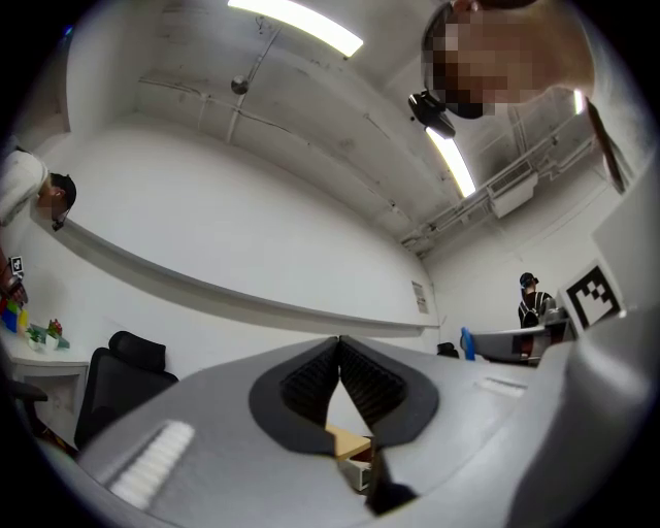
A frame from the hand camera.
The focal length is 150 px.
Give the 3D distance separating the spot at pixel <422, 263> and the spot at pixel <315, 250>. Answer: Around 8.8 ft
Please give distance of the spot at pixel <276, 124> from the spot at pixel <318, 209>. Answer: Around 3.3 ft
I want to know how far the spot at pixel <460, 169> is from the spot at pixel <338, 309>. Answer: Around 6.7 ft
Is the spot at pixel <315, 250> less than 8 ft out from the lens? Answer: Yes
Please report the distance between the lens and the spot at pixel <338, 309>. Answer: Around 4.0 ft
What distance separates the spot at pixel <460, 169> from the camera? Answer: Around 4.4 ft
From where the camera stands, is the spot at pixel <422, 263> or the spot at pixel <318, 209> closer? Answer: The spot at pixel <318, 209>
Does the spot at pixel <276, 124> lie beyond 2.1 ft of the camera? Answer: Yes
